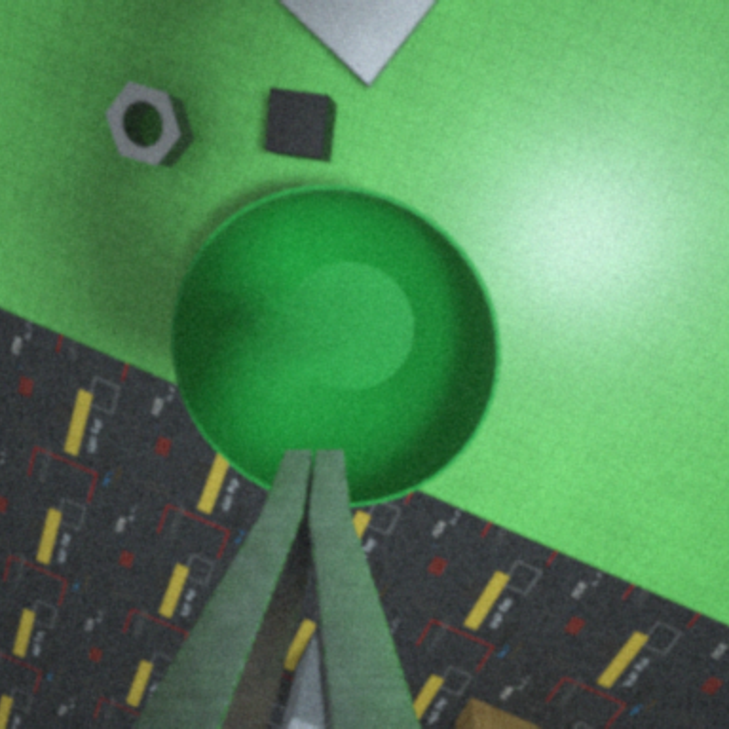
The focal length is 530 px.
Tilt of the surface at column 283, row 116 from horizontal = 0 deg
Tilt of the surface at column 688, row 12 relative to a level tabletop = 0 deg
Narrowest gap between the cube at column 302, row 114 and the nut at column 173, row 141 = 5.2 centimetres
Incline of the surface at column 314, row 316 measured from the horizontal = 0 deg
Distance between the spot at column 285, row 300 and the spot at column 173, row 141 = 10.9 centimetres
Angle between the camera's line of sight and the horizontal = 72 deg
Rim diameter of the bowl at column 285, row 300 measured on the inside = 16.3 centimetres
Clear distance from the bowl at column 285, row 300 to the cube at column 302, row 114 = 2.3 centimetres
